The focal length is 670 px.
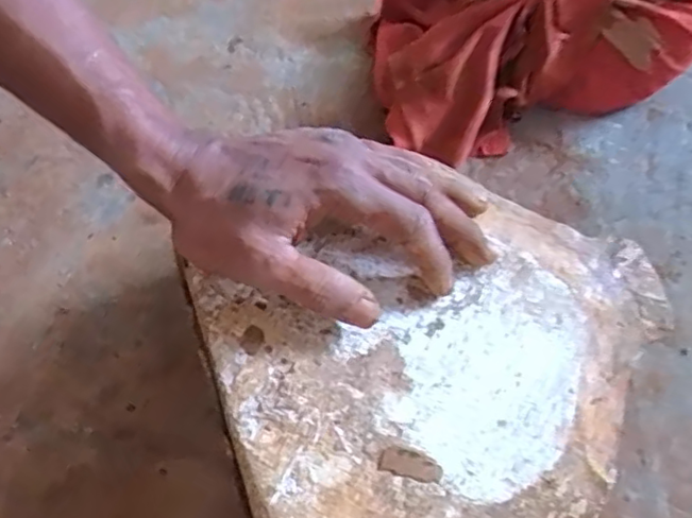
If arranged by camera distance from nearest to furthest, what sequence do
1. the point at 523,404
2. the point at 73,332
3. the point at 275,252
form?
the point at 275,252
the point at 523,404
the point at 73,332

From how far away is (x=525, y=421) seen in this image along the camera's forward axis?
342 mm

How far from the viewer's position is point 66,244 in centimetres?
47.2

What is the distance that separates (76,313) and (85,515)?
0.134 meters

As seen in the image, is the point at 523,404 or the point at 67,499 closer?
the point at 523,404

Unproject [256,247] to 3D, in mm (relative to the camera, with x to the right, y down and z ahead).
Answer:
(-41, -5, 301)

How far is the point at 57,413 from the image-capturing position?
426 mm

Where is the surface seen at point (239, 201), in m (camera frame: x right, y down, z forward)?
(-0.050, -0.027, 0.309)

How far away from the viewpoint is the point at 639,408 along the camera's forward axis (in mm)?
459

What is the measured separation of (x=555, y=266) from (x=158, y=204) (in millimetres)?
218

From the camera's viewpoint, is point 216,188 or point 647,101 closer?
point 216,188

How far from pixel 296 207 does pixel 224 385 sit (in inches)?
3.61

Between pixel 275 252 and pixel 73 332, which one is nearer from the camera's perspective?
pixel 275 252

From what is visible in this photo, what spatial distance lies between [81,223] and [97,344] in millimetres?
94

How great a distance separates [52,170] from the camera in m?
0.490

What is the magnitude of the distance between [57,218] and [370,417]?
29.4 centimetres

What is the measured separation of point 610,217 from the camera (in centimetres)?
50.5

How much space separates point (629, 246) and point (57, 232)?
1.255 feet

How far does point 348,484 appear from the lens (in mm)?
310

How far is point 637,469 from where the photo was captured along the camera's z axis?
0.446 metres

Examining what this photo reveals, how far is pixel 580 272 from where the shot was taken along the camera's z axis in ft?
1.284

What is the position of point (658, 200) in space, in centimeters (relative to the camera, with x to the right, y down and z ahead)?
(22.2, -4.2, 51.2)

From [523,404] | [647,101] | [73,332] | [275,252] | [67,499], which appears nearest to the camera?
[275,252]
